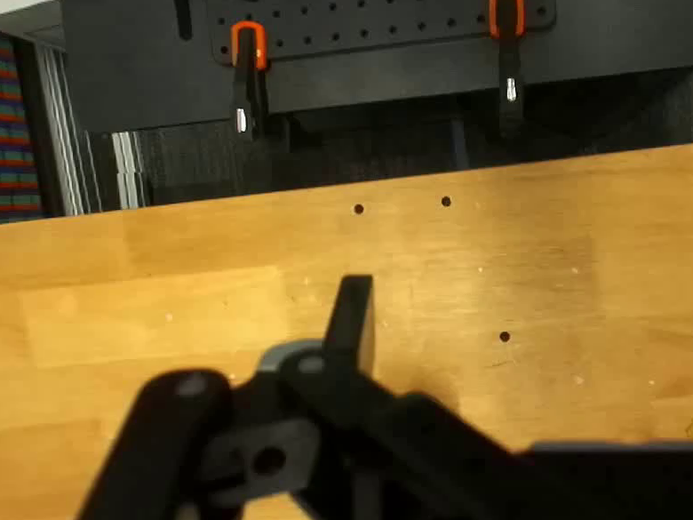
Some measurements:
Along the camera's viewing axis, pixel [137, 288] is 693 millimetres out.
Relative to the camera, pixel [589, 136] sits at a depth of 1223 millimetres.
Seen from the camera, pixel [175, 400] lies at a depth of 106 millimetres.
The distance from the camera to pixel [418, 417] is 92 millimetres.
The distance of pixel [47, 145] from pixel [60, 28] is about 272 millimetres.
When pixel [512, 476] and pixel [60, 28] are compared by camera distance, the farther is pixel [60, 28].
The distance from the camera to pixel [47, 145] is 1486 millimetres.
